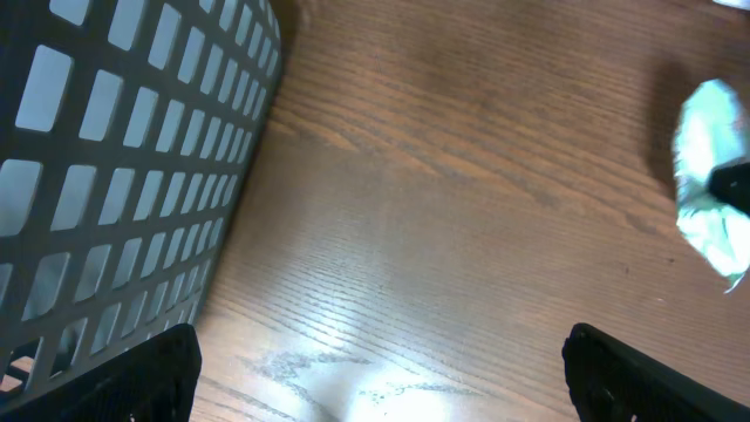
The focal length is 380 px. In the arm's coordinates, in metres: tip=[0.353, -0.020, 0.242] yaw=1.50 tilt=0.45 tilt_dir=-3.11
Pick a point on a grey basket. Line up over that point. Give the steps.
Grey basket: at (138, 77)
Where the gripper would land: (391, 247)
Offset right in the image ~ -0.104 m
Offset up in the image ~ 0.089 m
Image right, in the arm's axes = (cos(yaw), sin(yaw)) = (cos(1.50), sin(1.50)) = (0.071, 0.997)
Image up, in the arm's axes = (-sin(yaw), cos(yaw)) = (-0.997, 0.071)
Move = offset right * image right + offset up * image up = -0.104 * (0.071, 0.997) + 0.089 * (-0.997, 0.071) = (-0.096, -0.097) m
New position = tip + move = (0.353, -0.020) + (-0.096, -0.097) = (0.257, -0.117) m
Length of the move = sqrt((-0.096)**2 + (-0.097)**2) = 0.136 m
Lined up already (within 0.02 m)? 0.136 >= 0.02, so no
